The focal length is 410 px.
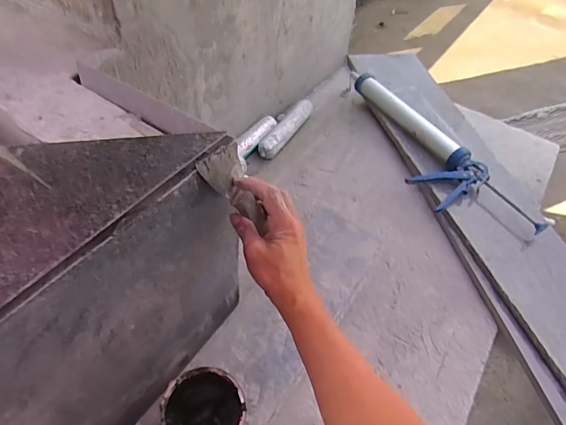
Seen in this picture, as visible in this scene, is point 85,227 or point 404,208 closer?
point 85,227

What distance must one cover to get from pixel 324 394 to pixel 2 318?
29.7cm

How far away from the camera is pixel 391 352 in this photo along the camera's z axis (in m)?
0.77

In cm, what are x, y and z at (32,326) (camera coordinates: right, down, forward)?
(-21.7, 9.9, 35.5)

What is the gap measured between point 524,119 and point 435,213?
1.64 m

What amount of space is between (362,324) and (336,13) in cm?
96.5

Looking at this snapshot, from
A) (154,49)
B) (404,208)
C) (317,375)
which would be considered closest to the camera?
(317,375)

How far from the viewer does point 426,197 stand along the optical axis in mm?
1050

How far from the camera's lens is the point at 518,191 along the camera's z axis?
3.683 ft

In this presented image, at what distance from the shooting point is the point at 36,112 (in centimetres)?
54.5

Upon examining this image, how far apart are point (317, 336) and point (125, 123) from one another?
365 millimetres

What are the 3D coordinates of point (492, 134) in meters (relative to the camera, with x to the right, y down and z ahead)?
(0.666, -0.247, 1.306)

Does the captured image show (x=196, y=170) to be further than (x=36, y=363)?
Yes

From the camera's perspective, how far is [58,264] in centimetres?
35.8

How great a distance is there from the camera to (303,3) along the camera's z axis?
1089 mm

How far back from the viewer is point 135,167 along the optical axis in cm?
44.5

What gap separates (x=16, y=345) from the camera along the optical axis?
34.9cm

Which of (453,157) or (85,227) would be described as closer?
(85,227)

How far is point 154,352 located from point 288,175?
0.61 m

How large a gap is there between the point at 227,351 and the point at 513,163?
1.04m

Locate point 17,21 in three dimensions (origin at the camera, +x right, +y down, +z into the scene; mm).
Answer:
(-453, -326, 702)

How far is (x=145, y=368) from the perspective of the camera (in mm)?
589

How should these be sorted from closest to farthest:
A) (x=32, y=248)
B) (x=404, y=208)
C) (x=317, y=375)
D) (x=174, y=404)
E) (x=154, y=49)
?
(x=32, y=248)
(x=317, y=375)
(x=174, y=404)
(x=154, y=49)
(x=404, y=208)
